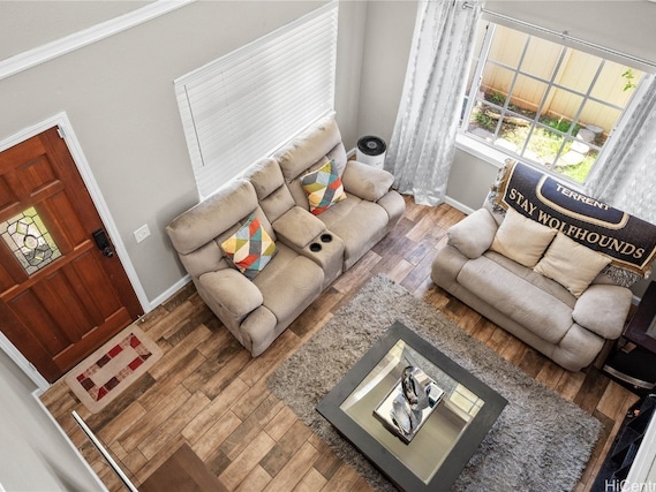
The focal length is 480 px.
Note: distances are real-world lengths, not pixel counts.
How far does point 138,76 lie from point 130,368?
2.12 metres

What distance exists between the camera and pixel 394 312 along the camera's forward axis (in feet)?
13.3

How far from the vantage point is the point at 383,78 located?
4.72 meters

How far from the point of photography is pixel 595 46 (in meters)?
3.37

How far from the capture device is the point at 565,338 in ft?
11.5

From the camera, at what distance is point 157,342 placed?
3.79 m

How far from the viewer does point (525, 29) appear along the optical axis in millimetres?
3628

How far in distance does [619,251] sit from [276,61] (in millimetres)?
3008

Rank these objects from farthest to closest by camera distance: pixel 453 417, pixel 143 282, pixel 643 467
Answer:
pixel 143 282 > pixel 453 417 > pixel 643 467

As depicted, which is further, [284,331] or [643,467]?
[284,331]

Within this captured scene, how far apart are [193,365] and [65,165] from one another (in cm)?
171

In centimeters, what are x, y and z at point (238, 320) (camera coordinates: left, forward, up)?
(66, 349, -55)

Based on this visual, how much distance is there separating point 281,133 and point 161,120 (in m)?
1.37

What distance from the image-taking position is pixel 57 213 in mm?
2936

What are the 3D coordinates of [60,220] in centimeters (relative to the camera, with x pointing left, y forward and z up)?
(166, 298, 16)

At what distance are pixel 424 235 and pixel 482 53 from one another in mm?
1709

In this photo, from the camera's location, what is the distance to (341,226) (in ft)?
13.8

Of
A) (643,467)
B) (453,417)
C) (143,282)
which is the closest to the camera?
(643,467)

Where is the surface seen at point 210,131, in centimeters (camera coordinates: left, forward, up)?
(88, 358, 85)

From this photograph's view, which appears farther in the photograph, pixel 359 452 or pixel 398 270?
pixel 398 270

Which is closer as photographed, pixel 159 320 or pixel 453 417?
pixel 453 417

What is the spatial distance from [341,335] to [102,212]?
1.99 meters

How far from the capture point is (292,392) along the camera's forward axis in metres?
3.53
